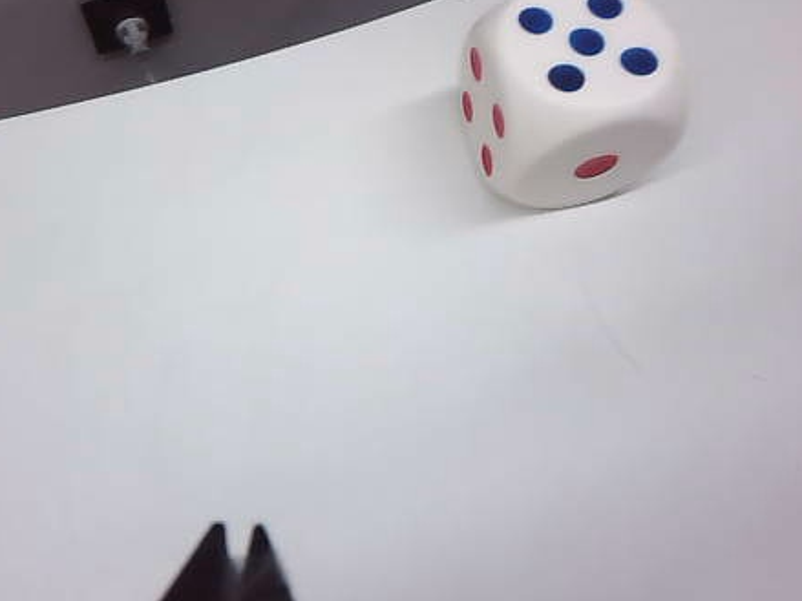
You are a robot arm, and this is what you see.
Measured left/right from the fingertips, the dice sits 12 cm to the right.
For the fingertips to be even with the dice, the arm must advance 28 cm.
